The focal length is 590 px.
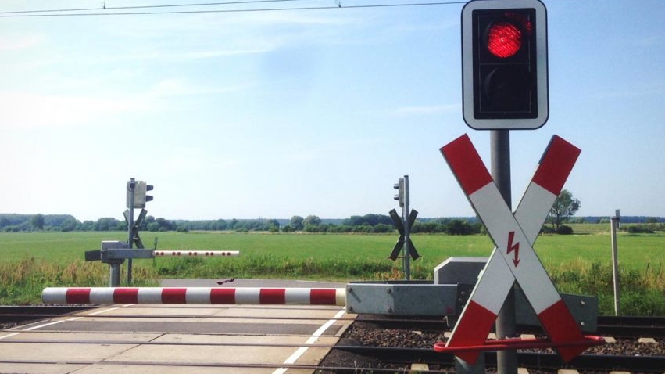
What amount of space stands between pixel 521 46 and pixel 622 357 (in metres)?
5.86

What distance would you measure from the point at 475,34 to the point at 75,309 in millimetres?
11876

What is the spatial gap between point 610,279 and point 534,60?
15.4 m

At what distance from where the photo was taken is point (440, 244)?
158 feet

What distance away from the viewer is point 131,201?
16.1 meters

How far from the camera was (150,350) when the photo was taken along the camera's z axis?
7.96 m

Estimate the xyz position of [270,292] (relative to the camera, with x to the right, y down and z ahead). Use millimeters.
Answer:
(-504, 859, 4784)

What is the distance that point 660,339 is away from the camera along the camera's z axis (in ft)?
29.8

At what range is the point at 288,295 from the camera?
15.5 feet

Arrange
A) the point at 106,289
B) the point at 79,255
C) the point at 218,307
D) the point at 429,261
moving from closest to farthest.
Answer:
the point at 106,289 → the point at 218,307 → the point at 429,261 → the point at 79,255

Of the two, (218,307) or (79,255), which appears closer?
(218,307)

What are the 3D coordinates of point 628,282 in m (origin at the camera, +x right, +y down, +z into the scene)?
(7.83, 2.54, 15.83)

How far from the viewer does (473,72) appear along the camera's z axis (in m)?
3.02

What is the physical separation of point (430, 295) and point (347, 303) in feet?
1.70

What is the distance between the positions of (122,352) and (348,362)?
121 inches

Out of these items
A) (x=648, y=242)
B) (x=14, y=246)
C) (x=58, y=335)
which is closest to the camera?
(x=58, y=335)

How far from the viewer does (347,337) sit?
882 cm

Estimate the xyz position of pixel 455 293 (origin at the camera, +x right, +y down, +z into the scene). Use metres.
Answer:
(0.67, 0.58, 3.23)

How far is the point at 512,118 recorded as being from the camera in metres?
2.98

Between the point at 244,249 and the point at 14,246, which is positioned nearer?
the point at 244,249

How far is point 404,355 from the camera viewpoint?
767 centimetres

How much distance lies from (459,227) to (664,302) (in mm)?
54507

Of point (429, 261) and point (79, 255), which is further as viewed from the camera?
point (79, 255)
